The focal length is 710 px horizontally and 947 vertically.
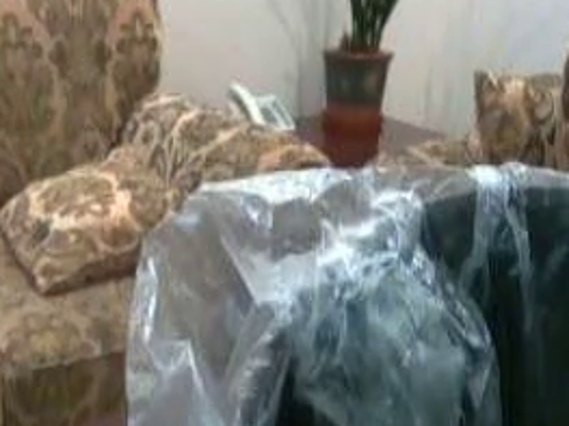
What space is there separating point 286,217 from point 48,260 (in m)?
1.30

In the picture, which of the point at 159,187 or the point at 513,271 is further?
the point at 159,187

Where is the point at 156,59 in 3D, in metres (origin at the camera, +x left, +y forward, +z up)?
(0.379, 2.078, 0.332)

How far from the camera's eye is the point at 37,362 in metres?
1.30

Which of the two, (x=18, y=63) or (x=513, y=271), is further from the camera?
(x=18, y=63)

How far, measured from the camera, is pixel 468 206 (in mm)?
301

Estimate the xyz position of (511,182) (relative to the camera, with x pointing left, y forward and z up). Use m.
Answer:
(-0.091, 0.308, 0.008)

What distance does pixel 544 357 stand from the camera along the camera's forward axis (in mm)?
305

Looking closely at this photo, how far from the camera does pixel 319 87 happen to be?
2958 mm

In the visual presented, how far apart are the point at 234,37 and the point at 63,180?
3.507 feet

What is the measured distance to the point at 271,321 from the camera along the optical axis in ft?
0.82

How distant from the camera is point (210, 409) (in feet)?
0.77

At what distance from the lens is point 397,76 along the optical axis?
3.24 metres

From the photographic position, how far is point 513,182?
0.31 meters

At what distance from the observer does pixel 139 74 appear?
6.636 ft

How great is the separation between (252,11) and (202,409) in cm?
250.8

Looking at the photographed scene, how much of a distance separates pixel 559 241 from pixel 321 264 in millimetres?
107

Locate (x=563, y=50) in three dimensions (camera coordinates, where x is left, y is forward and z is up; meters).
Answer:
(-1.044, 2.962, 0.448)

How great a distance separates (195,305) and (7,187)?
1.65 meters

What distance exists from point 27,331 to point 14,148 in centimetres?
55.8
